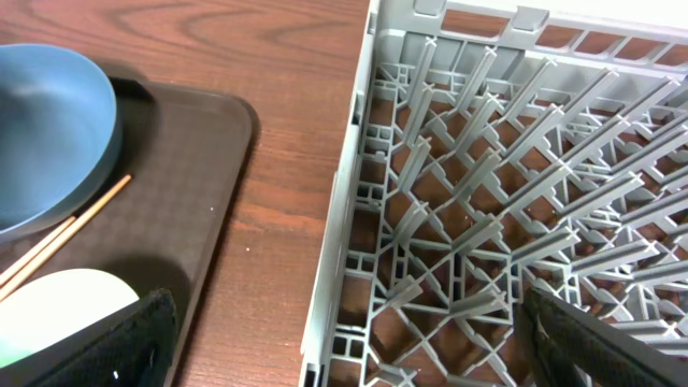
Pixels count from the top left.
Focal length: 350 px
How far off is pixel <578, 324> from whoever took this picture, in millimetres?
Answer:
It's roughly 72 mm from the lens.
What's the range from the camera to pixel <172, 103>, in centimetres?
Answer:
Roughly 37.4 cm.
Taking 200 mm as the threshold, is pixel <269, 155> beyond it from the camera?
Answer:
yes
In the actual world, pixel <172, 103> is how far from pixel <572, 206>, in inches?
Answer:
It comes to 16.2 in.
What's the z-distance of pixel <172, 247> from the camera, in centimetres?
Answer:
Close to 31.0 cm.
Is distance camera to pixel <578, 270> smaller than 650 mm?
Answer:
yes
